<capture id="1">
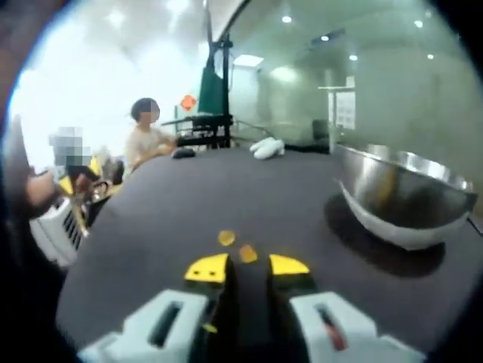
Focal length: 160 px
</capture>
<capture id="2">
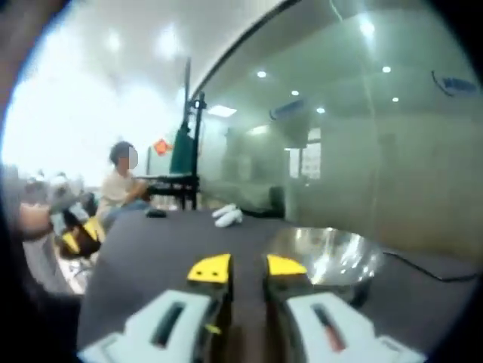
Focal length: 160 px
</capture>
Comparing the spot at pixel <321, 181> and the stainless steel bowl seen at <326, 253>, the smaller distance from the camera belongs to the stainless steel bowl seen at <326, 253>.
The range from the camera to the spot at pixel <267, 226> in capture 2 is 59.4 cm.
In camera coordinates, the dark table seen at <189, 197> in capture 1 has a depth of 24.4 cm.
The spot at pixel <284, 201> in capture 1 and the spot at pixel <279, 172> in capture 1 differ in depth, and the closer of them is the spot at pixel <284, 201> in capture 1.
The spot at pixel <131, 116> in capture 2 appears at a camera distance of 286.7 cm.
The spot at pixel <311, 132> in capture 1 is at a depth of 68.7 cm.
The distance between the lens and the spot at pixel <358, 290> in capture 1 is 7.7 cm.
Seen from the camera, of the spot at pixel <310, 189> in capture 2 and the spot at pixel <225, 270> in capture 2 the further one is the spot at pixel <310, 189> in capture 2.
